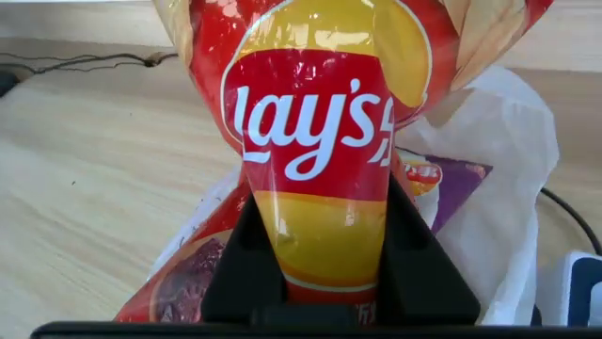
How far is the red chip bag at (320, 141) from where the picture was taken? 2.5in.
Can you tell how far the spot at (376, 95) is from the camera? 2.5in.
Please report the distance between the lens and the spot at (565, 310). 8.2in.
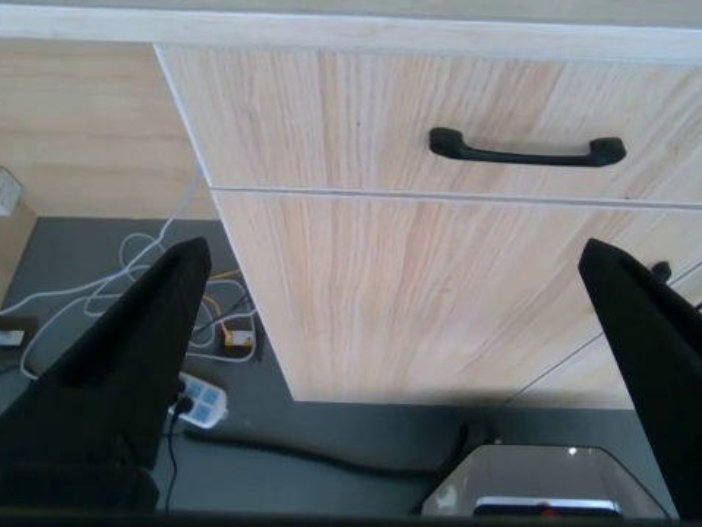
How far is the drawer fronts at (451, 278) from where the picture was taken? 19.2in.
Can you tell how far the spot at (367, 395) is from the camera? 35.3in.
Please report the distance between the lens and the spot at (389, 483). 36.3in.
